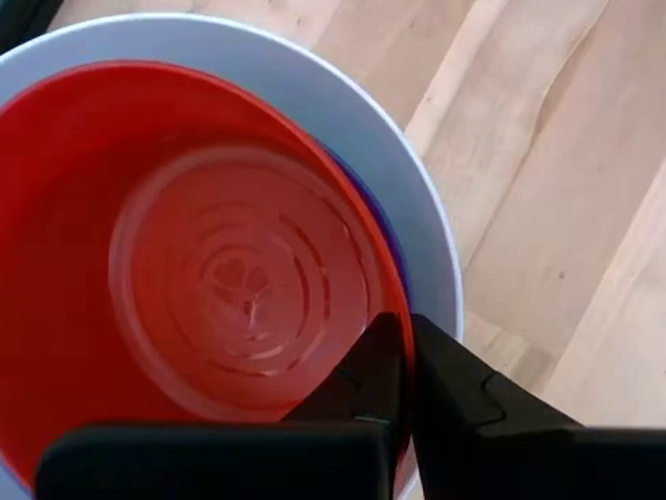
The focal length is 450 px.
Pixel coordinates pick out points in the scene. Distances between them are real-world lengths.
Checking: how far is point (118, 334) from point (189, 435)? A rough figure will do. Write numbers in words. Twelve centimetres.
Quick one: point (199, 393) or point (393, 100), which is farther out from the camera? Point (393, 100).
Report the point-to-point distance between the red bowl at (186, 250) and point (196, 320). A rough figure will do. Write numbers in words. Two centimetres.
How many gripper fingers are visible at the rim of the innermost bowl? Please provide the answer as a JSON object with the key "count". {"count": 2}
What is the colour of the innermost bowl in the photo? Red
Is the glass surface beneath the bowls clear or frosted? Neither; the surface appears to be wood.
